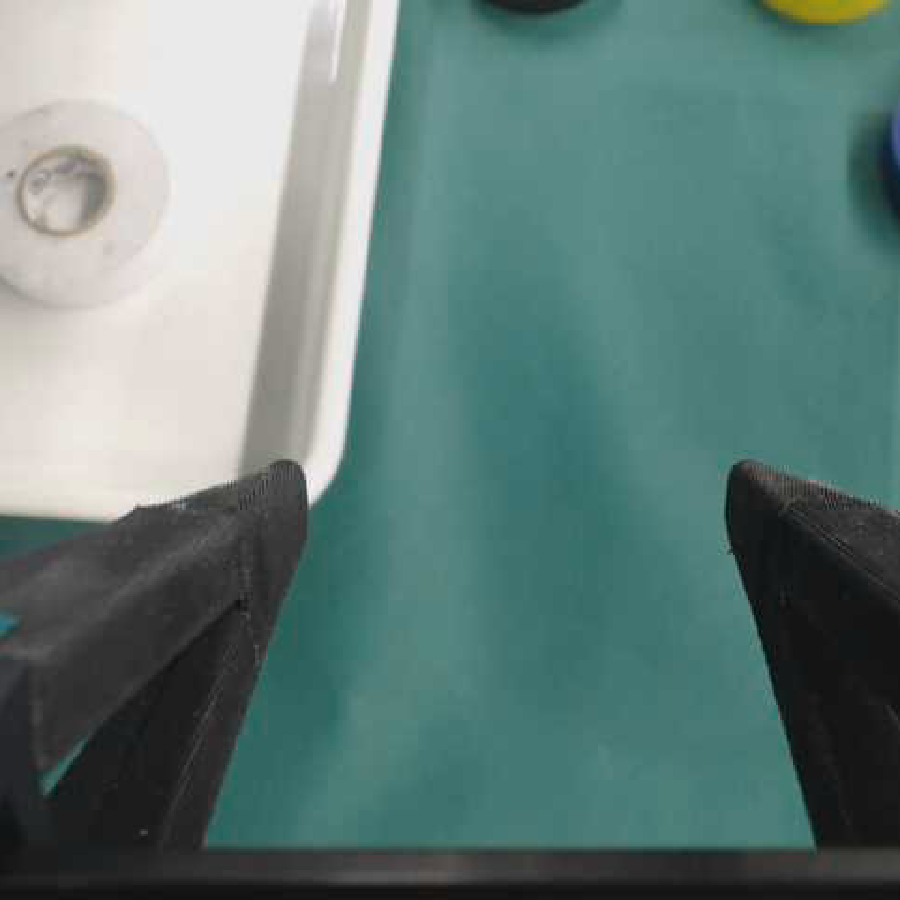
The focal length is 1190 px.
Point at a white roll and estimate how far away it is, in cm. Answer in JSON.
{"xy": [68, 186], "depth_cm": 45.3}
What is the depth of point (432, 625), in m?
0.414
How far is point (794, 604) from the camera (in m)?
0.139
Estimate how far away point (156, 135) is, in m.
0.468
